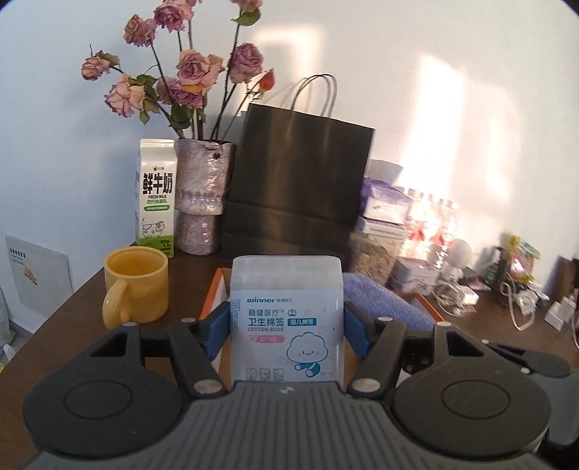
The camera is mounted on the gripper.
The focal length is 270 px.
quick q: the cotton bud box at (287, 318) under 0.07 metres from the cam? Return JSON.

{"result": false}

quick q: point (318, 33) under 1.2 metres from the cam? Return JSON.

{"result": true}

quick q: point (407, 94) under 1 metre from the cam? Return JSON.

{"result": true}

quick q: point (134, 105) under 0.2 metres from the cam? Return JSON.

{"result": false}

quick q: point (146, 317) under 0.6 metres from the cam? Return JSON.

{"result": true}

